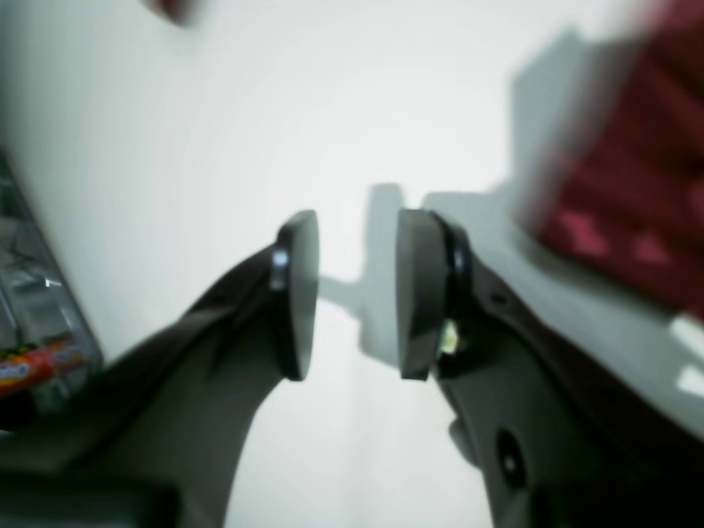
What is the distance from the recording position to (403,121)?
130 millimetres

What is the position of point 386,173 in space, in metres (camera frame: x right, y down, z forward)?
(0.012, -0.032, 0.140)

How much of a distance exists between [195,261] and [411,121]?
7.73 inches

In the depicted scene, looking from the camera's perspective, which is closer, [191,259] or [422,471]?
[422,471]

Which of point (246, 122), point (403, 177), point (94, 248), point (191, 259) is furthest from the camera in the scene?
point (94, 248)

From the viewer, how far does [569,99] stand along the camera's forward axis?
94mm

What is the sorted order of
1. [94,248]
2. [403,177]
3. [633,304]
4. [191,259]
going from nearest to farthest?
[633,304]
[403,177]
[191,259]
[94,248]

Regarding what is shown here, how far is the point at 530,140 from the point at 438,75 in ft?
0.116

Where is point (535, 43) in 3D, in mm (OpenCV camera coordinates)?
(45, -54, 97)

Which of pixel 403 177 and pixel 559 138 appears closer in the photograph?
pixel 559 138

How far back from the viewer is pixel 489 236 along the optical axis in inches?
4.63

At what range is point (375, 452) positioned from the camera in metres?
0.187

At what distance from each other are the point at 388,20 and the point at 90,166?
0.359 meters

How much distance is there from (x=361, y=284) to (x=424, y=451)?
7.4 cm

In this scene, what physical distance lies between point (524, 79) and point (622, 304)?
6.2cm

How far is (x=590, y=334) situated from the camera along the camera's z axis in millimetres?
104

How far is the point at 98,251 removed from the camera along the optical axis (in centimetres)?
42.9

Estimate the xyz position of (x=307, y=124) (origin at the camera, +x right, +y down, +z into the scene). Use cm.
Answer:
(-1.8, -5.7, 16.4)

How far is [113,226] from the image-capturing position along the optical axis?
14.80 inches

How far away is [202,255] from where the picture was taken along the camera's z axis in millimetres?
264

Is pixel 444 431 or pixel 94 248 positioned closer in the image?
pixel 444 431

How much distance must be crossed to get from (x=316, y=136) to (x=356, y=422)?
0.132 m

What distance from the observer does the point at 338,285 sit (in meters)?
0.174
